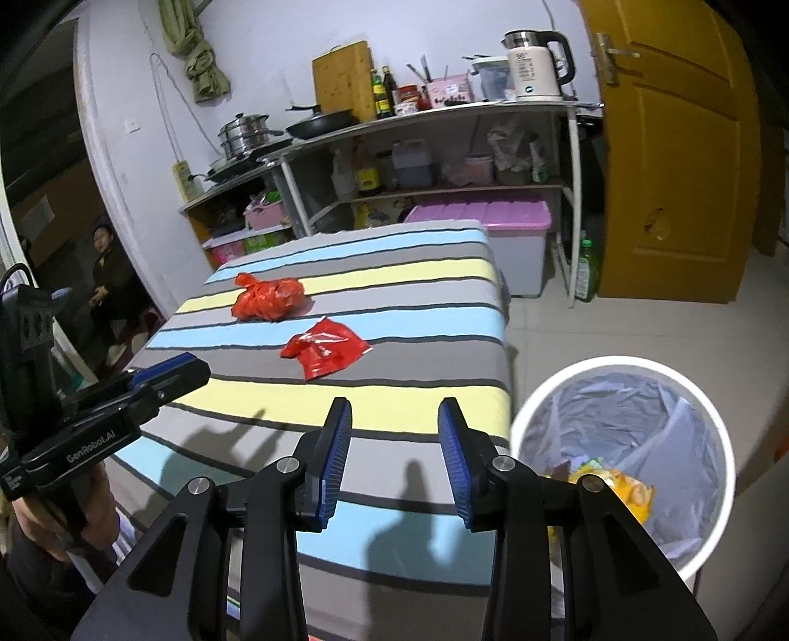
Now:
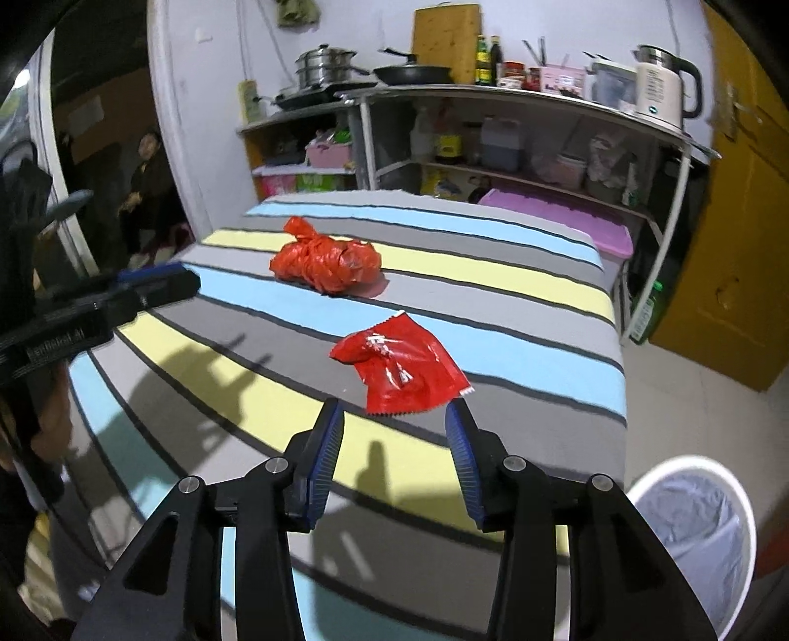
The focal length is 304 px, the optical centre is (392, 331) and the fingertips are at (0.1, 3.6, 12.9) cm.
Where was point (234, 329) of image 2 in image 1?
[215, 361]
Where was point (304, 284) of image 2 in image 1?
[257, 319]
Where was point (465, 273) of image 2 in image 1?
[368, 280]
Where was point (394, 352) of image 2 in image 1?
[318, 341]
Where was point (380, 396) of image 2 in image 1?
[311, 367]
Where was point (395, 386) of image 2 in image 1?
[320, 359]
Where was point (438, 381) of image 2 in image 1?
[348, 350]
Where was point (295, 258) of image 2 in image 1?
[246, 301]
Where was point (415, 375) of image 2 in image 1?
[333, 351]
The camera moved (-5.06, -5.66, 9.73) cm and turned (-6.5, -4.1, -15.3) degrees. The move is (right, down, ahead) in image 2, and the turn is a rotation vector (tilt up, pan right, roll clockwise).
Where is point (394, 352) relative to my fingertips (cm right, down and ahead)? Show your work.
Match in image 1: (318, 341)
Lens distortion: small
Without the rotation = (318, 341) rotated by (6.5, 4.1, 15.3) degrees = (345, 290)
Disparity in y = 290 − 352 = -62 px
Pixels from centre = 290 − 331 = -41 px
Depth = (focal length × move down − pixels from centre × move ahead) / disparity = (304 × (-5.66) − (-41) × 9.73) / (-62) = (-1720.64 − (-398.93)) / (-62) = -1321.71 / (-62) = 21.3 cm
Right of the camera = (x − centre x) × depth / focal length = (394 − 392) × 21.3 / 304 = 0.1 cm
Down from the camera = (y − centre y) × depth / focal length = (352 − 331) × 21.3 / 304 = 1.5 cm
From the fingertips = (right, down, depth) − fingertips = (0.1, 1.5, 21.3) − (0.1, 3.6, 12.9) = (0.0, -2.1, 8.4) cm
Between the fingers? no
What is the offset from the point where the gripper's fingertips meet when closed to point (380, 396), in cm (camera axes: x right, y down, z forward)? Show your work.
Match in image 1: (311, 367)
Lens distortion: small
Without the rotation = (311, 367) rotated by (6.5, 4.1, 15.3) degrees = (332, 313)
Disparity in y = 313 − 396 = -83 px
Pixels from centre = 313 − 331 = -18 px
Depth = (focal length × move down − pixels from centre × move ahead) / disparity = (304 × (-5.66) − (-18) × 9.73) / (-83) = (-1720.64 − (-175.14)) / (-83) = -1545.5 / (-83) = 18.6 cm
Right of the camera = (x − centre x) × depth / focal length = (380 − 392) × 18.6 / 304 = -0.7 cm
Down from the camera = (y − centre y) × depth / focal length = (396 − 331) × 18.6 / 304 = 4.0 cm
From the fingertips = (right, down, depth) − fingertips = (-0.7, 4.0, 18.6) − (0.1, 3.6, 12.9) = (-0.8, 0.4, 5.7) cm
Between the fingers? no
